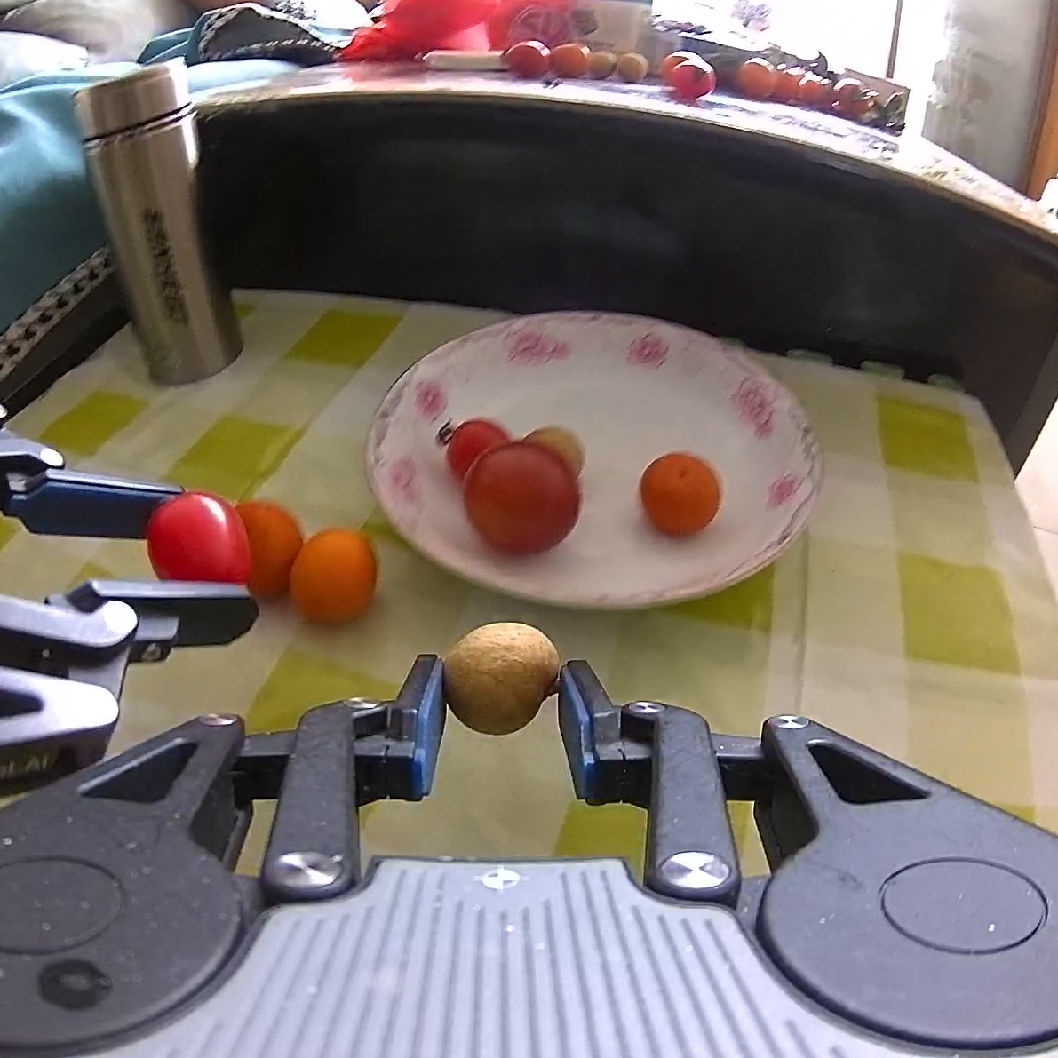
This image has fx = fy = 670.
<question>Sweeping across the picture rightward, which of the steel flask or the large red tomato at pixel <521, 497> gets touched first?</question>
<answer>The steel flask.</answer>
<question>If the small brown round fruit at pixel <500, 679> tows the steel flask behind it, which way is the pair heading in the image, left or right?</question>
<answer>Right.</answer>
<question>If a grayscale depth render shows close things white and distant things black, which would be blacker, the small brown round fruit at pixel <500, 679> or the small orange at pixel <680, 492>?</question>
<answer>The small orange.</answer>
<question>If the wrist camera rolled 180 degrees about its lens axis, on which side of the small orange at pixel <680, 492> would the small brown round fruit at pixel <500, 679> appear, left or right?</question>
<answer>Right.</answer>
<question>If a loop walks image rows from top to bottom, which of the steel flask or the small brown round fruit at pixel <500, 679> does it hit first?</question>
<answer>The steel flask.</answer>
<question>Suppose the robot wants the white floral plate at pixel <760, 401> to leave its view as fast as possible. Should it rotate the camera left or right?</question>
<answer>Left.</answer>
